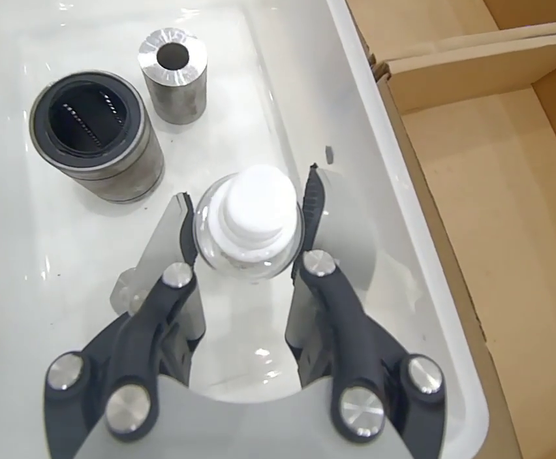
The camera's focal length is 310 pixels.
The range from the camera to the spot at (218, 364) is 20.0 centimetres.
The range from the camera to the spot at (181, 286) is 8.5 centimetres.
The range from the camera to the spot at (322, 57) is 15.2 centimetres.
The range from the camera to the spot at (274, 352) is 20.8 centimetres.
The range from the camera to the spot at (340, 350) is 7.2 centimetres.
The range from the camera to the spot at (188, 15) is 21.8 centimetres.
